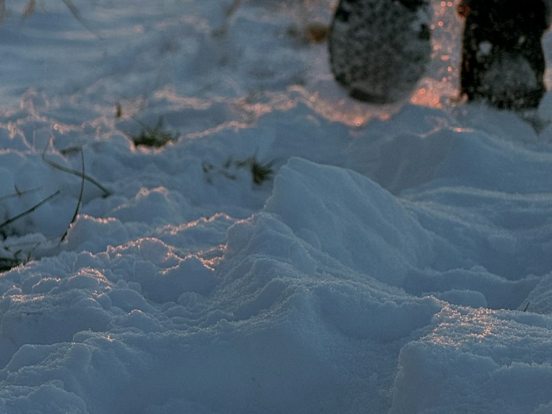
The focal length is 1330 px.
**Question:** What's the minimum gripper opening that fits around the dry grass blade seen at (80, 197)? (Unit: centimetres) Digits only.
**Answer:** 0.3

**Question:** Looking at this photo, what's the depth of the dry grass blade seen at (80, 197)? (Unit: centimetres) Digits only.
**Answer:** 118.5

